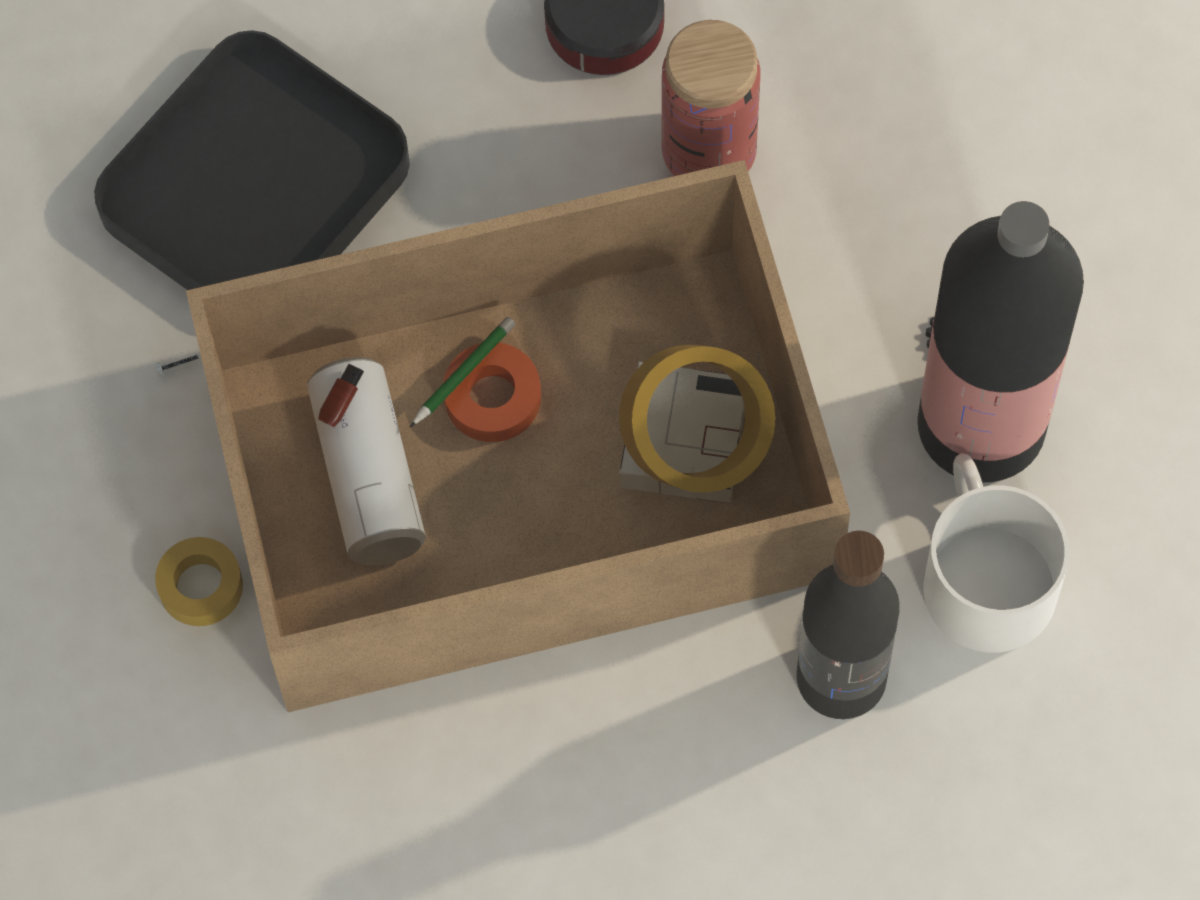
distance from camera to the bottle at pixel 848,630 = 2.23 m
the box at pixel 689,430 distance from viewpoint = 2.42 m
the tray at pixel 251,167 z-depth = 2.53 m
